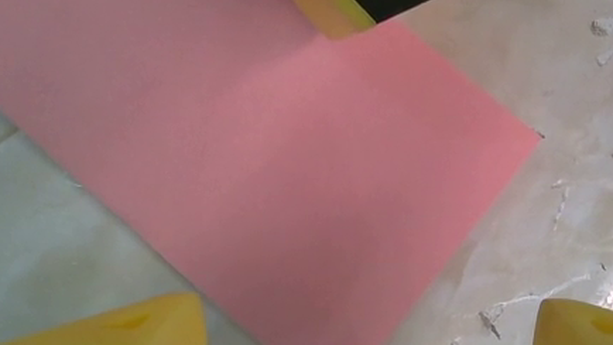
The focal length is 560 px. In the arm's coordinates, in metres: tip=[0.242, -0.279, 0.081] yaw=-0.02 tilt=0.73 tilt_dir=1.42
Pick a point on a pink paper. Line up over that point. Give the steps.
Pink paper: at (308, 173)
Spot straight below the gripper: (342, 303)
Gap right in the picture ≈ -0.011 m
Gap up in the picture ≈ 0.038 m
Picture right, in the arm's axes = (cos(yaw), sin(yaw)) = (cos(-0.02), sin(-0.02)) = (1.000, -0.020)
Picture up, in the arm's axes = (-sin(yaw), cos(yaw)) = (0.020, 1.000)
Move = gap right · picture right + gap up · picture up = -0.011 · (1.000, -0.020) + 0.038 · (0.020, 1.000) = (-0.010, 0.038) m
Goal = tip + move = (0.242, -0.279) + (-0.010, 0.038) = (0.232, -0.241) m
Length of the move = √((-0.010)² + 0.038²) = 0.039 m
Lined up already (within 0.02 m)? 0.039 ≥ 0.02, so no
